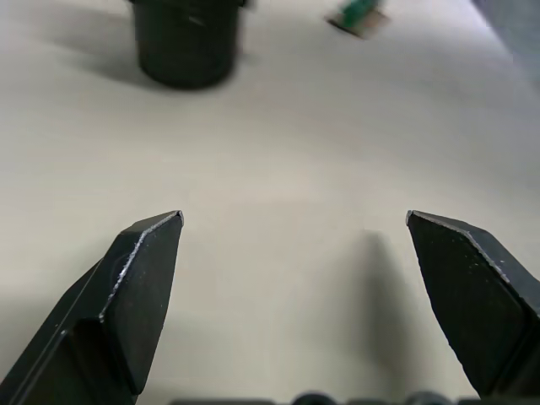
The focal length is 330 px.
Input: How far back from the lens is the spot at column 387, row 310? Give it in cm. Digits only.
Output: 10.8
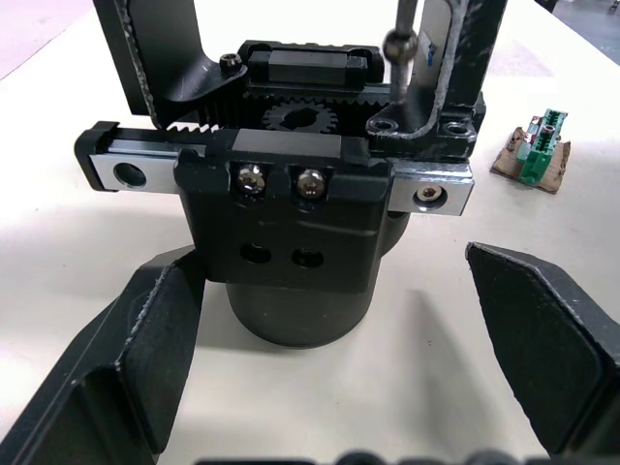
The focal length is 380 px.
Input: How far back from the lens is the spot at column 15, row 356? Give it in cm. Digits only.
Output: 11.1
